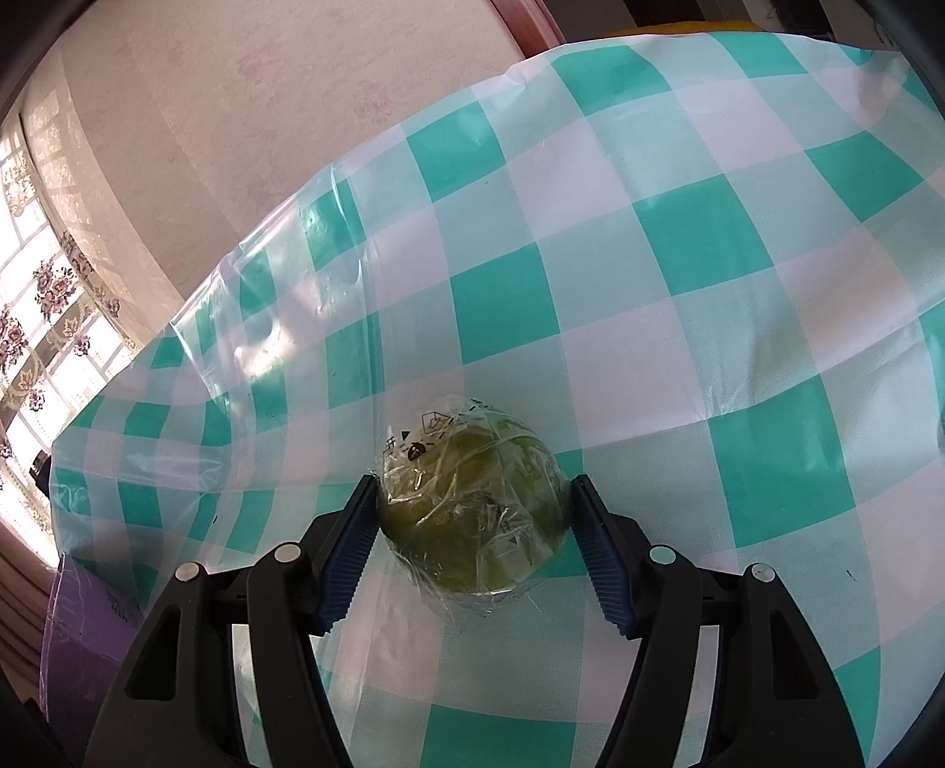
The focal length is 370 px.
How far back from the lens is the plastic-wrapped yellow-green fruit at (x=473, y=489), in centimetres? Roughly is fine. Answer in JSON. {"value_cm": 9}
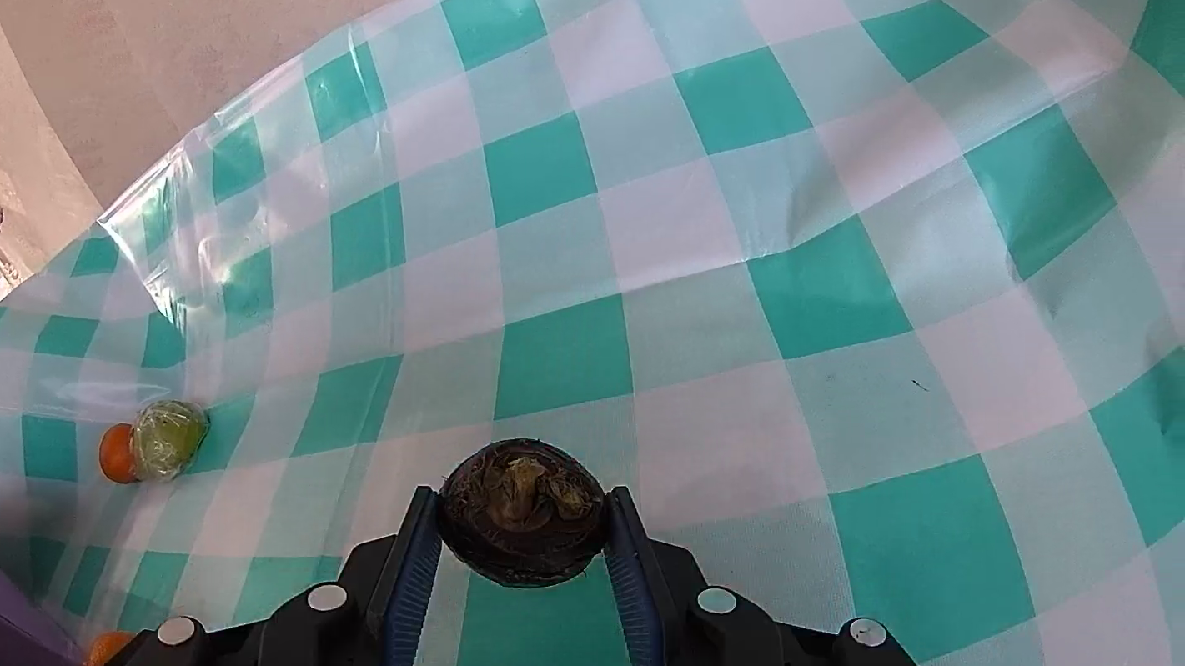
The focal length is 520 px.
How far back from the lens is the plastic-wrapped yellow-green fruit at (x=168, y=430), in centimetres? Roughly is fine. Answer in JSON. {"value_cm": 27}
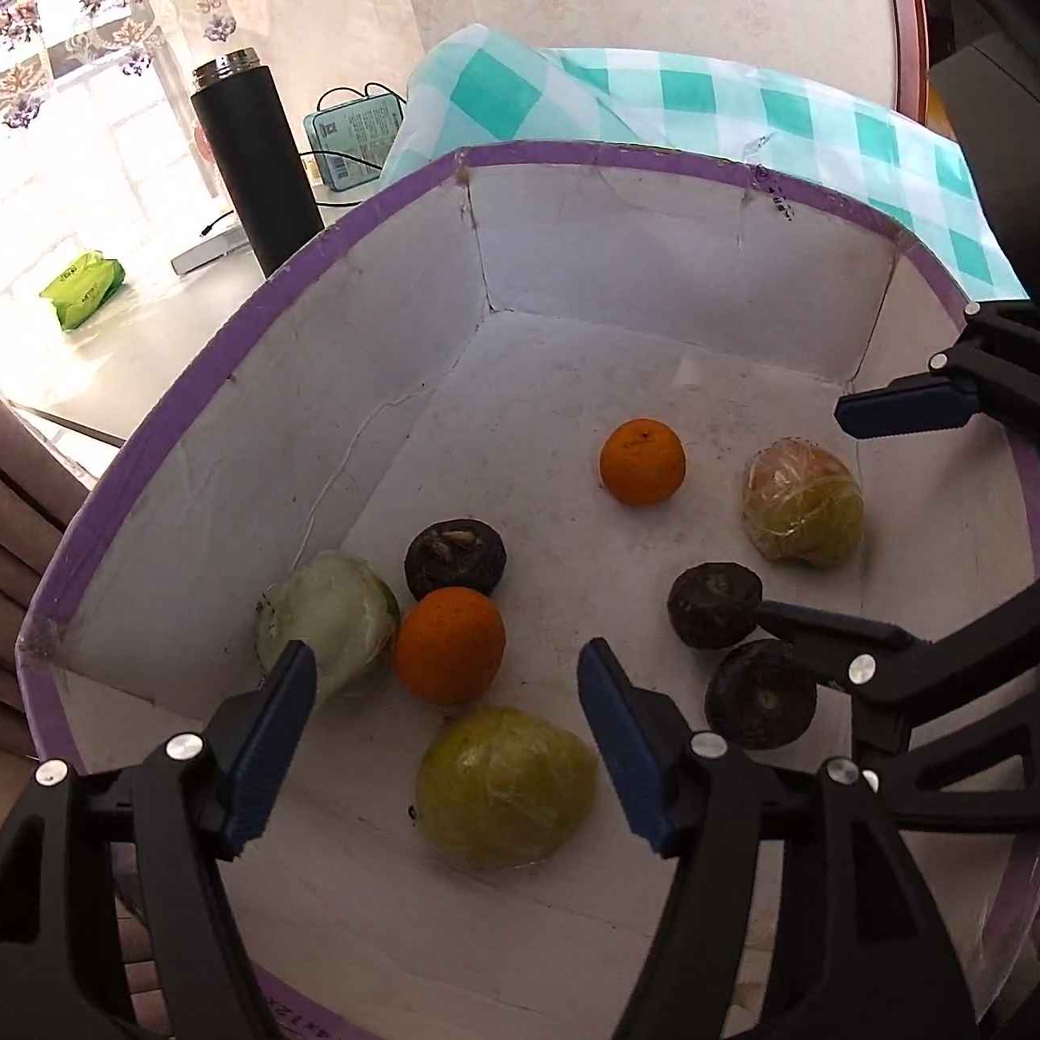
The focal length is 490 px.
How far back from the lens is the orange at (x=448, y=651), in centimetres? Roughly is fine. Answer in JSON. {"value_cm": 16}
